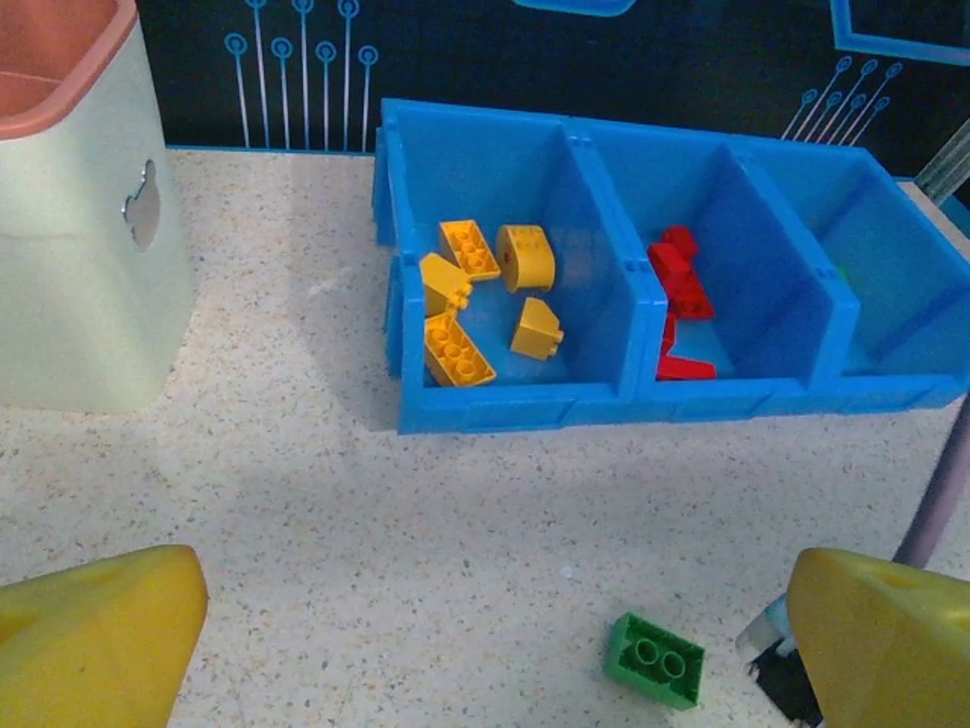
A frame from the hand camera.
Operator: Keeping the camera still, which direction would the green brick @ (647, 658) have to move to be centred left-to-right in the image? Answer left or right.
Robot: left
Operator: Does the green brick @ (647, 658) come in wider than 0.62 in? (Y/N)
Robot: Y
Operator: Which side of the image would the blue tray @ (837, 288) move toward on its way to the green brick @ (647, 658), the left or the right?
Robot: left
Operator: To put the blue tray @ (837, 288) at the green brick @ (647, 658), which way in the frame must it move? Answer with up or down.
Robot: down
